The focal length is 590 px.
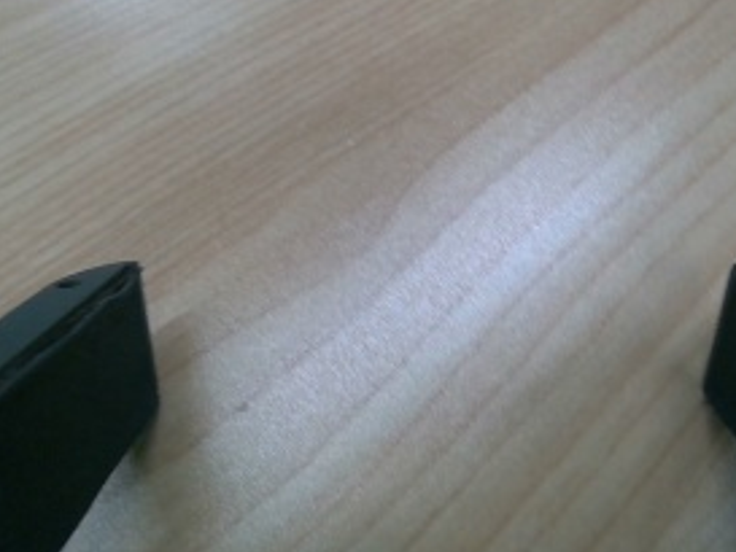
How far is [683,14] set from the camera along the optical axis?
0.130m

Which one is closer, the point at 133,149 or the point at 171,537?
the point at 171,537

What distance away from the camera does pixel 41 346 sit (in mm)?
66

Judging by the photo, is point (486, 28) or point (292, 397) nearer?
point (292, 397)

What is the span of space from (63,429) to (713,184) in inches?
4.59

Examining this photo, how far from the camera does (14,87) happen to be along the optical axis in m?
0.125

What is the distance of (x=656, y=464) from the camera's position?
0.298 feet

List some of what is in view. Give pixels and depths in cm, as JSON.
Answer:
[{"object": "boards", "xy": [430, 413], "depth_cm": 9.5}]

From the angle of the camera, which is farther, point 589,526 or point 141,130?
point 141,130

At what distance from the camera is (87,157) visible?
0.385 ft

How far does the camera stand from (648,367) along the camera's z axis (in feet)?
0.319

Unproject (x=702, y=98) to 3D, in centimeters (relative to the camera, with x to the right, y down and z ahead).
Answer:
(7.0, -3.7, 12.0)

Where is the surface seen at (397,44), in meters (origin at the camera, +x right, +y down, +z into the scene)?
(0.007, -0.050, 0.128)

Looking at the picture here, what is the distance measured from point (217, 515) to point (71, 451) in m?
0.029

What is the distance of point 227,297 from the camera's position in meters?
0.105

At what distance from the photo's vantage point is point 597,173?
0.371ft

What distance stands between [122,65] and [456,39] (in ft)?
0.234

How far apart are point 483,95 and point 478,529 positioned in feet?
0.275
